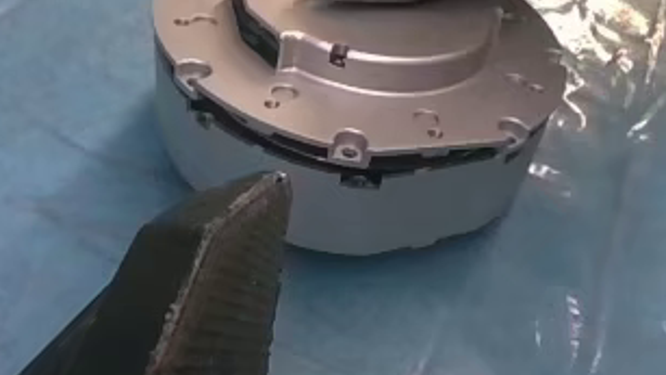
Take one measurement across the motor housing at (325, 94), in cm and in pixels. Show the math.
True size ≈ 8.3 cm
Edge pixels: (155, 44), (531, 156)
Apparent size = √((531 - 155)² + (156 - 44)²) = 392 px
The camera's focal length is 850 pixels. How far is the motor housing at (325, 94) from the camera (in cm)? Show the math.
Depth = focal length × true size / apparent size = 850 × 8.3 / 392 = 18.0 cm
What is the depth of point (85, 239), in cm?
18.0
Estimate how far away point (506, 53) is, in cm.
19.6
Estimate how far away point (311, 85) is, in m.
0.17
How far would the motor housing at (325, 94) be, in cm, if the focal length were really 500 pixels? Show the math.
Depth = focal length × true size / apparent size = 500 × 8.3 / 392 = 10.6 cm
